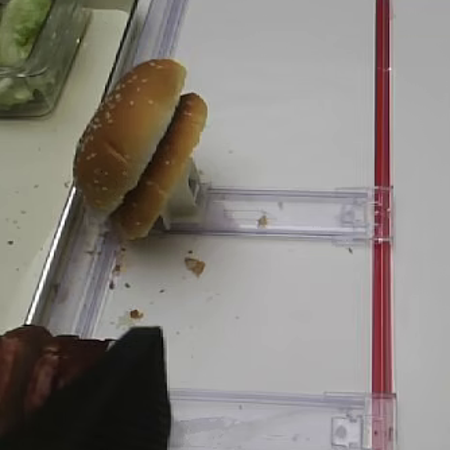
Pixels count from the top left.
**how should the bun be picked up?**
gently, without squeezing it

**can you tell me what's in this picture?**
a sesame seed bun is propped up on a white surface with clear plastic dividers and a red strip, with crumbs scattered around and a clear container of greens in the top left corner.

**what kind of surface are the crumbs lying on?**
they're on a smooth white surface with clear plastic dividers.

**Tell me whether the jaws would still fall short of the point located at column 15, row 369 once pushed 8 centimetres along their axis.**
yes

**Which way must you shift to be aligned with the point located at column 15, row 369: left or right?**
left

